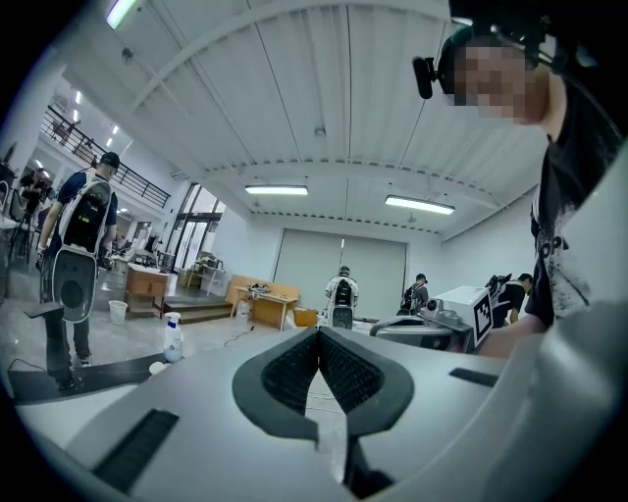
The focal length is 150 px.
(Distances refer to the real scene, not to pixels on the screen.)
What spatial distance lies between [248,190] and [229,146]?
0.826 meters

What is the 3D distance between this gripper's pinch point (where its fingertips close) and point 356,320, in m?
3.797

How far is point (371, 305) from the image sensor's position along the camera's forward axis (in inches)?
136.18

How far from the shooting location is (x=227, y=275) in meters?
3.793

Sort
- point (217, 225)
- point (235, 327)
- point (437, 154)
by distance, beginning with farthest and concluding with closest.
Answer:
point (217, 225), point (235, 327), point (437, 154)

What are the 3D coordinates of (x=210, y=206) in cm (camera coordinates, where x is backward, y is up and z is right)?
(-501.2, 188.9, -422.6)

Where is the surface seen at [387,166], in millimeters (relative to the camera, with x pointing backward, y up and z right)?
(-1824, 1253, 996)

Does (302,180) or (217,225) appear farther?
(217,225)

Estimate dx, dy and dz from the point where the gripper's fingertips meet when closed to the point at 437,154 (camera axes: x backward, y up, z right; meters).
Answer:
(-1.251, 1.315, 1.508)

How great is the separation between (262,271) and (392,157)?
375.3 centimetres

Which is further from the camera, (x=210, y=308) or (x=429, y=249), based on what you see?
(x=429, y=249)

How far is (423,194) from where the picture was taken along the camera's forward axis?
207.2cm

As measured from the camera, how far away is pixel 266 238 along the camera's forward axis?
4.061 metres

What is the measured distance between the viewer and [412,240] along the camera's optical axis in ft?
11.482

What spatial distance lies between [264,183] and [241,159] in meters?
0.688

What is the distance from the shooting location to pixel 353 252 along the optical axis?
3840mm

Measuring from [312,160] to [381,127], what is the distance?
3.475 feet

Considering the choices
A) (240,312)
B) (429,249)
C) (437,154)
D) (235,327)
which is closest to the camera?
(437,154)

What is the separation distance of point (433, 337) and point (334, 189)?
2.818 m

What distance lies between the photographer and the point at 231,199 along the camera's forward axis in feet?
10.920

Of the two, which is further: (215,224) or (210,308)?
(215,224)

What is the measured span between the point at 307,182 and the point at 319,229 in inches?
60.86

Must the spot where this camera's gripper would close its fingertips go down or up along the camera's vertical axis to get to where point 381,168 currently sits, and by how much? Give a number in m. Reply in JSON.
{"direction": "up", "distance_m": 1.285}

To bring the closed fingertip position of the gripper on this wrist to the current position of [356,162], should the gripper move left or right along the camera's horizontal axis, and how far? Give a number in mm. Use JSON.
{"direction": "right", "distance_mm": 556}

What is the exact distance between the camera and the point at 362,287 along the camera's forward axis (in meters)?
3.592

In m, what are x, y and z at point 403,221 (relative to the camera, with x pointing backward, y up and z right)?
(-3.224, 0.787, 2.073)

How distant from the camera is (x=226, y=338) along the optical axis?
6.375 ft
